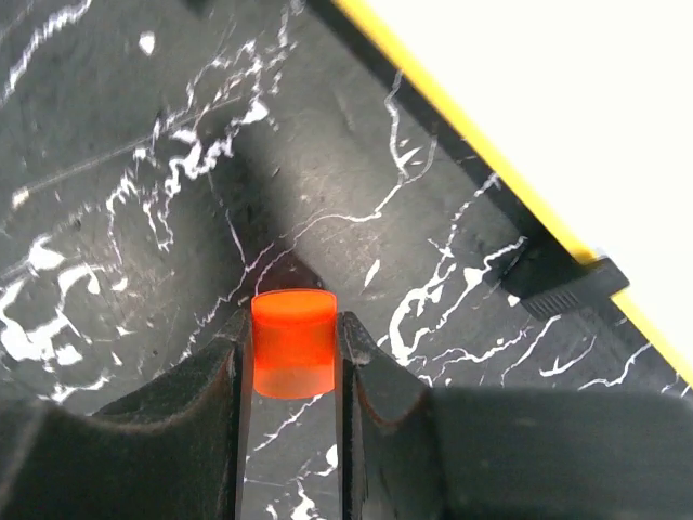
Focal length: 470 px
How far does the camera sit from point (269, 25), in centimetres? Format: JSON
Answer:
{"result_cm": 14.2}
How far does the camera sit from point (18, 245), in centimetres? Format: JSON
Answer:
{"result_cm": 14.0}
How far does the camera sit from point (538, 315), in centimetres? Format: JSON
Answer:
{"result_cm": 16.5}
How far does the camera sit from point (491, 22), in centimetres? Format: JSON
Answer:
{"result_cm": 11.3}
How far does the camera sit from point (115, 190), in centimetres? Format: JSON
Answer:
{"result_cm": 14.3}
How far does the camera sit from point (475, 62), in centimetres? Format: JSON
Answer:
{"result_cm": 12.2}
